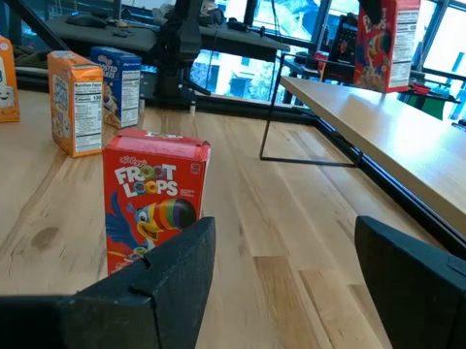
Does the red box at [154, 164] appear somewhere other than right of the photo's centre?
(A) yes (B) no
A
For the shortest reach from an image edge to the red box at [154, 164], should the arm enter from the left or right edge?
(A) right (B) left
B
